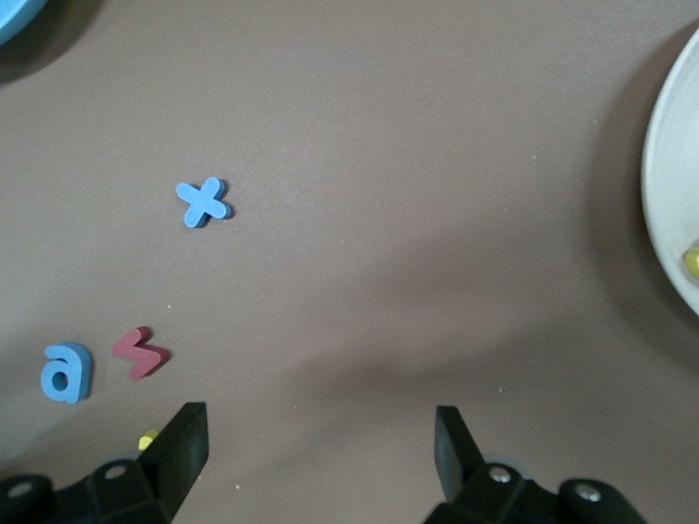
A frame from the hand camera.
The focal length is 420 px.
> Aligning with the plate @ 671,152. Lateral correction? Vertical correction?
Slide 0.165m right and 0.108m up.
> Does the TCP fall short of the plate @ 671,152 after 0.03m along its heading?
yep
